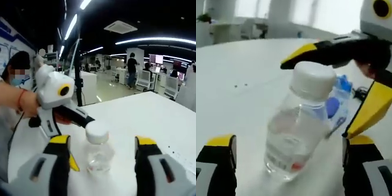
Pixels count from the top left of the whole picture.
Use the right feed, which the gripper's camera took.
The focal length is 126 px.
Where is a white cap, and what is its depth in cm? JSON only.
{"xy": [311, 79], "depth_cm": 8.2}
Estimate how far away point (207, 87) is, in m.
0.332
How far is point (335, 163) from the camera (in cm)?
19.3
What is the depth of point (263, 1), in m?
2.884
